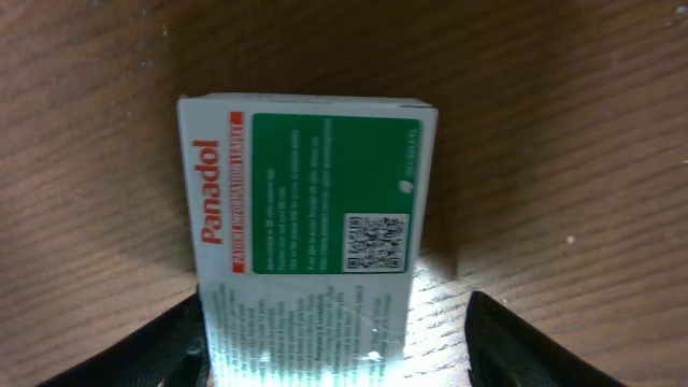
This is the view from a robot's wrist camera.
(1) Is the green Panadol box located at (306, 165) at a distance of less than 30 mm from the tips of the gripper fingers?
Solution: no
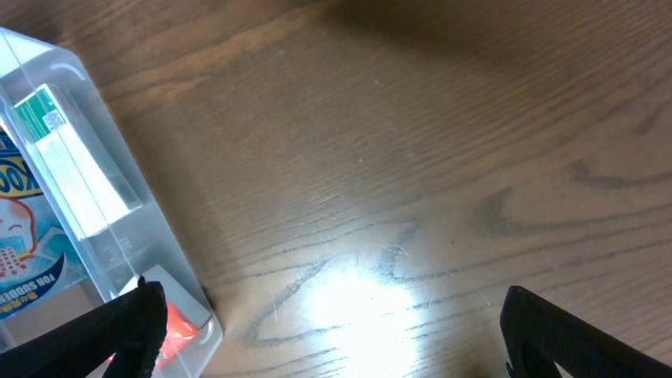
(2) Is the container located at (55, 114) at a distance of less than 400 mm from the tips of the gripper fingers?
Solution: yes
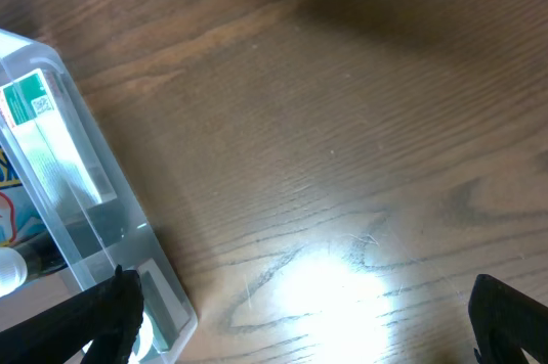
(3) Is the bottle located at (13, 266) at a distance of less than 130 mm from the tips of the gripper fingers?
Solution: no
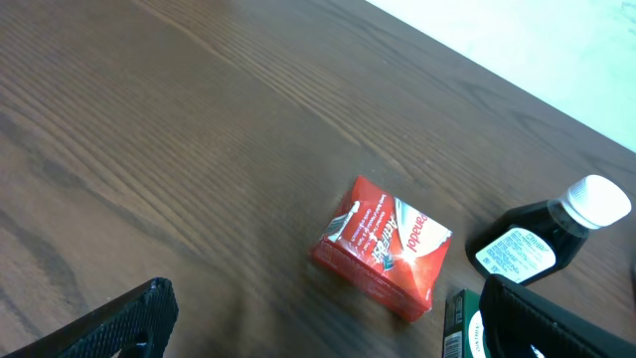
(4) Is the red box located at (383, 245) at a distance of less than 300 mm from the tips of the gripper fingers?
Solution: yes
